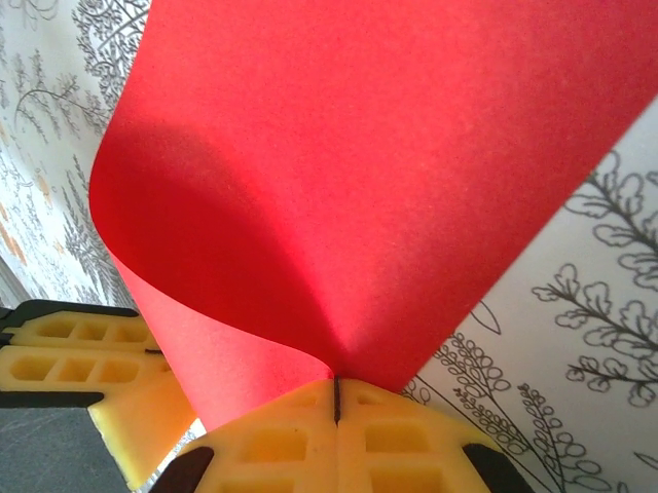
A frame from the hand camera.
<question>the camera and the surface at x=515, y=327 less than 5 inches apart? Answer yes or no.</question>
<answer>yes</answer>
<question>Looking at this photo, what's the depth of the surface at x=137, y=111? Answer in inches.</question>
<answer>4.2</answer>
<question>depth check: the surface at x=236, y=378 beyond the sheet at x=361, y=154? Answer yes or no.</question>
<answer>yes</answer>
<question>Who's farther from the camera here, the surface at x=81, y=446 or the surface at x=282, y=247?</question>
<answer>surface at x=81, y=446</answer>
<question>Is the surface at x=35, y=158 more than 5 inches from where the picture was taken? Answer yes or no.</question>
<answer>yes</answer>
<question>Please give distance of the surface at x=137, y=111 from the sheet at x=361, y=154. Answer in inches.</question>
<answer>2.8</answer>
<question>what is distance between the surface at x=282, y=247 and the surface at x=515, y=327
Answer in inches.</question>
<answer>2.0</answer>
